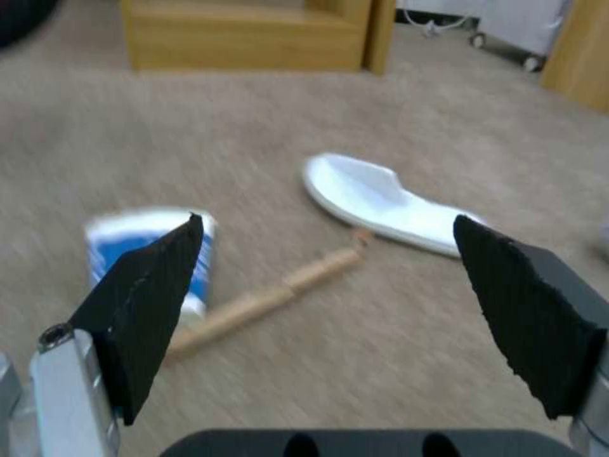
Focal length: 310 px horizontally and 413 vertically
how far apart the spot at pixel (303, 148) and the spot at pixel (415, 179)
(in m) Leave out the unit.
0.203

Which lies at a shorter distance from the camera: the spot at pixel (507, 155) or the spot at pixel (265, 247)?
spot at pixel (265, 247)

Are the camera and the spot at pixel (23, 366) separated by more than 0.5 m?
no

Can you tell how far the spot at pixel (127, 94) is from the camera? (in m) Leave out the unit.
0.589

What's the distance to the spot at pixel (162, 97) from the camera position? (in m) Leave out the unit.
0.604

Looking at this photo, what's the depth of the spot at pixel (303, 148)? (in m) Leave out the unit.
0.556

